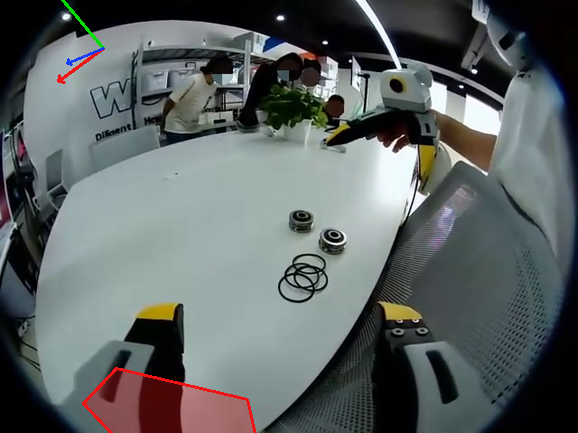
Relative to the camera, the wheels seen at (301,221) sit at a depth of 0.31 meters.
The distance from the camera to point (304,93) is 0.79 meters.
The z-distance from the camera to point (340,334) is 0.17 meters.
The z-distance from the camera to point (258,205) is 0.38 meters.
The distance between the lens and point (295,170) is 0.56 meters.
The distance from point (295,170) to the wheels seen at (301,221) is 0.30 meters.
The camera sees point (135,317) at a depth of 0.15 meters.
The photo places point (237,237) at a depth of 0.29 meters.
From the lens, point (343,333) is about 0.17 meters away.
